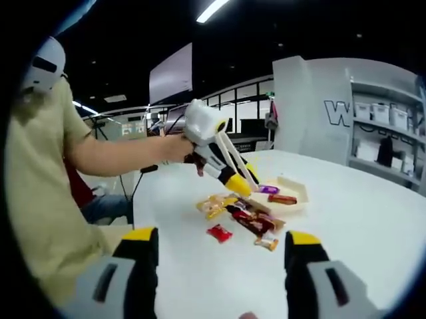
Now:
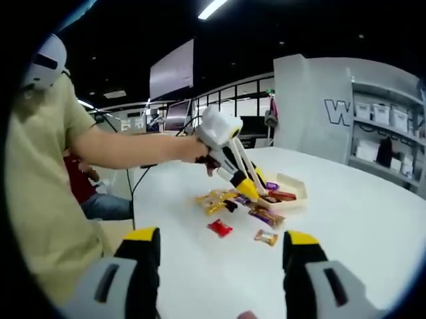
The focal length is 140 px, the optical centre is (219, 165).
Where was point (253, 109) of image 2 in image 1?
[253, 112]
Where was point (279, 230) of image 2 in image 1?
[279, 234]
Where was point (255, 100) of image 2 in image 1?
[255, 103]
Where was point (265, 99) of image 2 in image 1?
[265, 102]
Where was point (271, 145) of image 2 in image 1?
[272, 148]
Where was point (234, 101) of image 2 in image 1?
[234, 104]
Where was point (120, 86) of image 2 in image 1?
[120, 90]
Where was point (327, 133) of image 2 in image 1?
[328, 134]
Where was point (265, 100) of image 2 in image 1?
[265, 102]
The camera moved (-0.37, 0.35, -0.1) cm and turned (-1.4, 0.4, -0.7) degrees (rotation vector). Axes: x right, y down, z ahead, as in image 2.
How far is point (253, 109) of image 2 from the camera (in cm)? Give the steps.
In image 1: (253, 112)
Lens distortion: too large to triangulate
Depth ~ 378.8 cm
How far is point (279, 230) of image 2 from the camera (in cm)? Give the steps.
In image 1: (279, 234)
Lens distortion: too large to triangulate
Depth ~ 24.8 cm
